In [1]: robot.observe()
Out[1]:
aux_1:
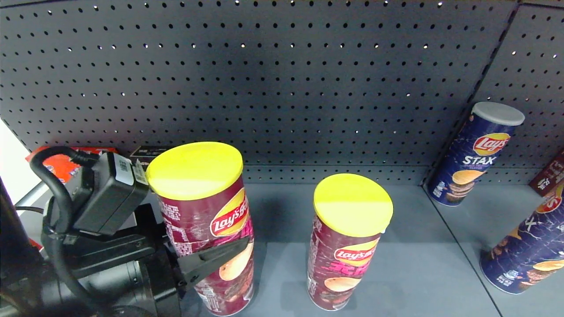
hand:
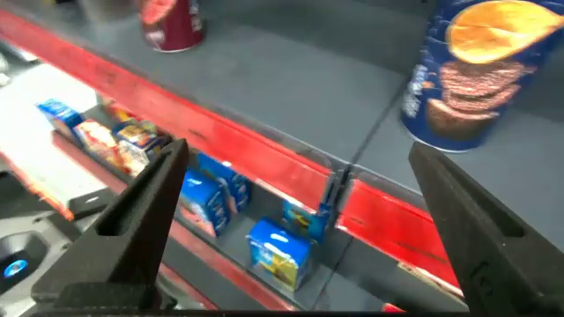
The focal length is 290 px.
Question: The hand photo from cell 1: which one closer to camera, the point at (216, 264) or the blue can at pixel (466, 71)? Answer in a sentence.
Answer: Comparing how far the point at (216, 264) and the blue can at pixel (466, 71) are from the camera, the nearer is the blue can at pixel (466, 71).

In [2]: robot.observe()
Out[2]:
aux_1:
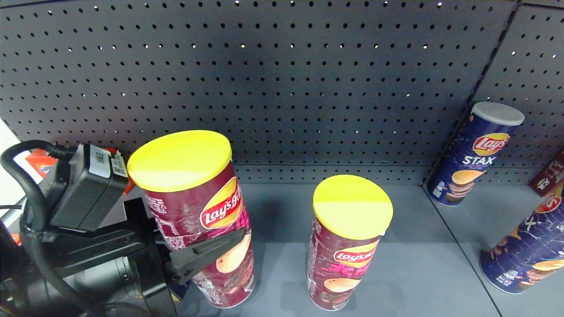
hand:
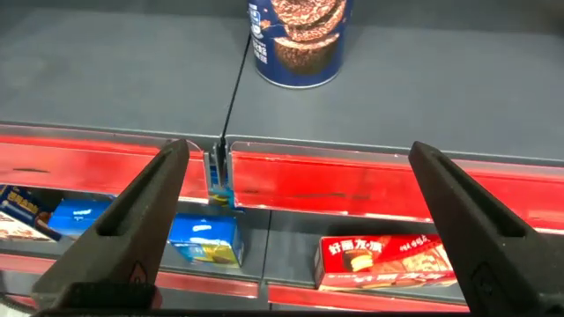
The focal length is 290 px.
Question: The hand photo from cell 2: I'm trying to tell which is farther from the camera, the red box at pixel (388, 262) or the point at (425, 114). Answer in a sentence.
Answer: Comparing the red box at pixel (388, 262) with the point at (425, 114), the object at greater depth is the red box at pixel (388, 262).

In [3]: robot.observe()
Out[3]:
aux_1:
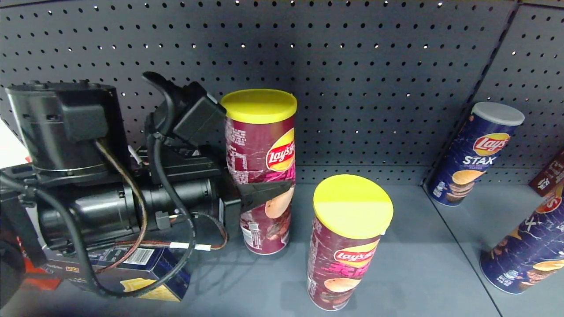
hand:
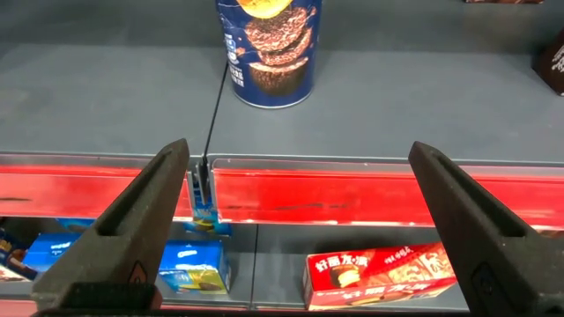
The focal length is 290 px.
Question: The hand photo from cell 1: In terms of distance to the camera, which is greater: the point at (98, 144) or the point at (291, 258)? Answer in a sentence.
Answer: Of the two, the point at (98, 144) and the point at (291, 258), the farther is the point at (98, 144).

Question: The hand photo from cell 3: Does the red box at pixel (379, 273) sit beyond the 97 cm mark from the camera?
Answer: No

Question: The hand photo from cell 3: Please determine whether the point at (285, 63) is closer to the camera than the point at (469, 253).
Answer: No

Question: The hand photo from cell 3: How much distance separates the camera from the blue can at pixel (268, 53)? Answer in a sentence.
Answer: The depth of the blue can at pixel (268, 53) is 19.0 cm.

